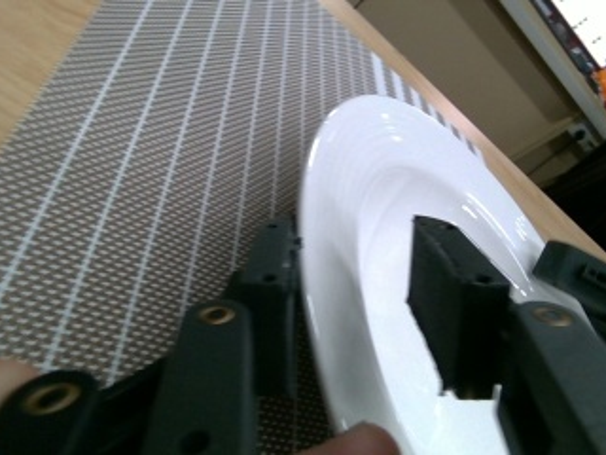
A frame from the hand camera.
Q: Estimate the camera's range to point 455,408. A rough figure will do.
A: ~0.16 m
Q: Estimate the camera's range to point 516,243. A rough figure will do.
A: ~0.22 m
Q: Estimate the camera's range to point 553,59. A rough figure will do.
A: ~1.45 m
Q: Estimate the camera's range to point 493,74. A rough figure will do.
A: ~1.55 m
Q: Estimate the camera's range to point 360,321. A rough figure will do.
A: ~0.10 m
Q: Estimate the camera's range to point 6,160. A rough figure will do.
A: ~0.10 m
